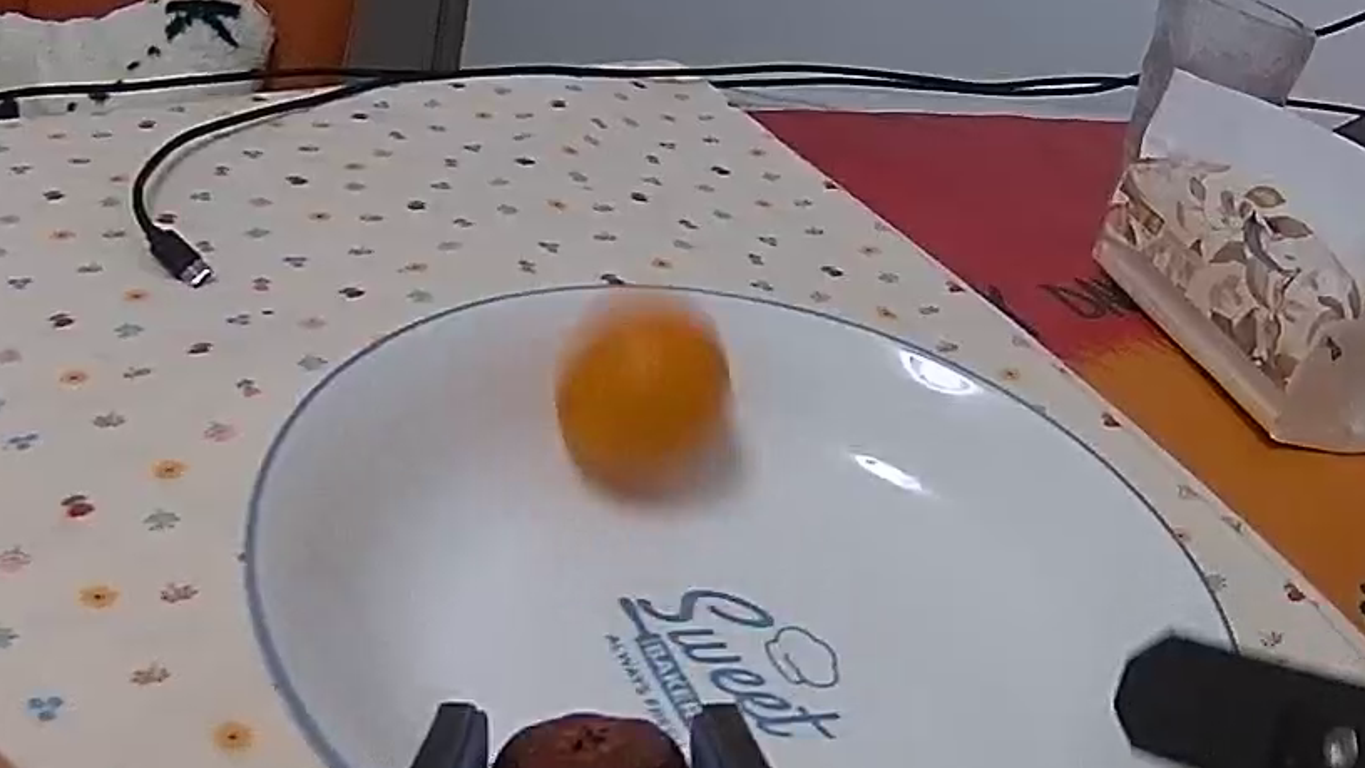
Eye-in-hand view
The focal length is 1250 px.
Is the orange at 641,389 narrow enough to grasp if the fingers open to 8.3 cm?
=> yes
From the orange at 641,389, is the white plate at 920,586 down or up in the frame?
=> down
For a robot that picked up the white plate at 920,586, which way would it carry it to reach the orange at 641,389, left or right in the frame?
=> left
